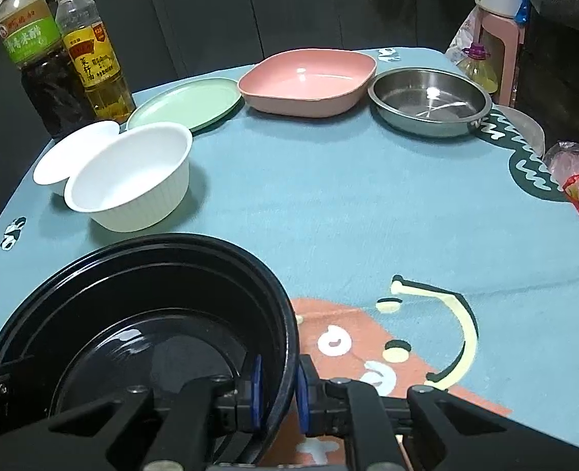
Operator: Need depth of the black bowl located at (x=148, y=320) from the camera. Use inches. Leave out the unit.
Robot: 7.7
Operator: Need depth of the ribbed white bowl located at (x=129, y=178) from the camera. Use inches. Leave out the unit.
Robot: 13.0
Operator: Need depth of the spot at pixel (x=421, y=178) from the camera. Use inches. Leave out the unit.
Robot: 11.4
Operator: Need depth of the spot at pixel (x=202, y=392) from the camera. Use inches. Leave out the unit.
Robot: 3.4
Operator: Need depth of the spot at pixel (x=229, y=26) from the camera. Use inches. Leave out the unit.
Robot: 55.6
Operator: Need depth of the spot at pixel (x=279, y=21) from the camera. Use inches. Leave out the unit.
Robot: 55.5
